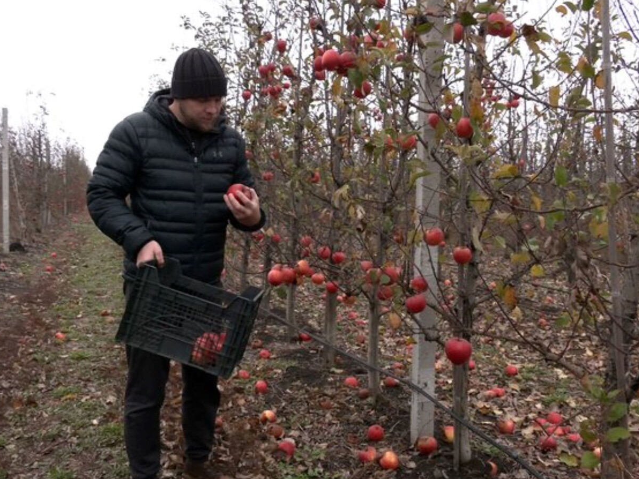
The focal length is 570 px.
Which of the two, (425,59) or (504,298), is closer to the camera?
(504,298)

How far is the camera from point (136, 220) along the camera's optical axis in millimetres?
2385

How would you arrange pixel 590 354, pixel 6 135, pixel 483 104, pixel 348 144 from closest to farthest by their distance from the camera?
pixel 483 104
pixel 348 144
pixel 590 354
pixel 6 135

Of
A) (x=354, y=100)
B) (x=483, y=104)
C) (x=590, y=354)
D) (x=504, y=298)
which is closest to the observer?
(x=504, y=298)

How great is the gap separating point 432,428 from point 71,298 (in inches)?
257

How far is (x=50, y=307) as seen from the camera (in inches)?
292

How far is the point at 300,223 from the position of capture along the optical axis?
4.73 m

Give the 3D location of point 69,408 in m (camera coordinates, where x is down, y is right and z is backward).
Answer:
(1.19, -1.76, -3.99)

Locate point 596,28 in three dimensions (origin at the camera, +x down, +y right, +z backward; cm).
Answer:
(-100, 131, -271)

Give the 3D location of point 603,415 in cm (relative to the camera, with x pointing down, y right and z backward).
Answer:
(55, 89, -180)

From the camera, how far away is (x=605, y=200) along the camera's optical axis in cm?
172

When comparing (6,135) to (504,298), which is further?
(6,135)

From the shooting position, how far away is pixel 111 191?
96.3 inches

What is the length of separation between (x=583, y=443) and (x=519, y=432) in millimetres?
372

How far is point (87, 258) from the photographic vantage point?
1322 cm

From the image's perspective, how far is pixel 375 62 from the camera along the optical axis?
2.50 m

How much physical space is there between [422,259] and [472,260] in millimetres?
304

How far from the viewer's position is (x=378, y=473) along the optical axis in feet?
9.84

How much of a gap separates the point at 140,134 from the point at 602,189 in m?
1.83

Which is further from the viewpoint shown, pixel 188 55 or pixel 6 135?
pixel 6 135

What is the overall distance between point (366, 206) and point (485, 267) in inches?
219

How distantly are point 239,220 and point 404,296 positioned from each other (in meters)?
0.88

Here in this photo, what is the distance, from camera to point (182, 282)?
2.43m
